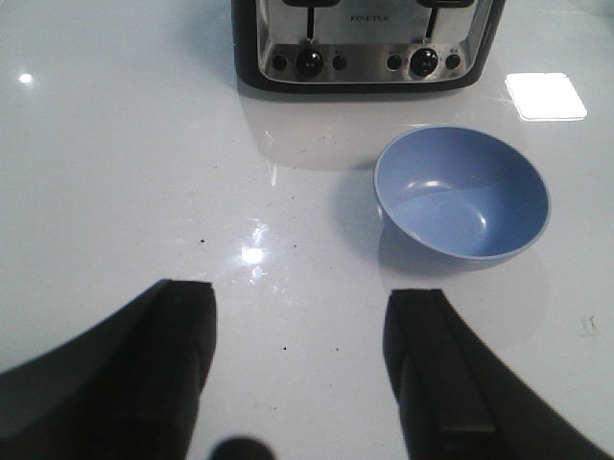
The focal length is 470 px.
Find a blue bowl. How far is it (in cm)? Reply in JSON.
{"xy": [459, 191], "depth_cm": 42.8}
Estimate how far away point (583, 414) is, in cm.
32.1
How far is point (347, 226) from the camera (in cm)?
41.1
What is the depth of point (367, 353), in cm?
34.3
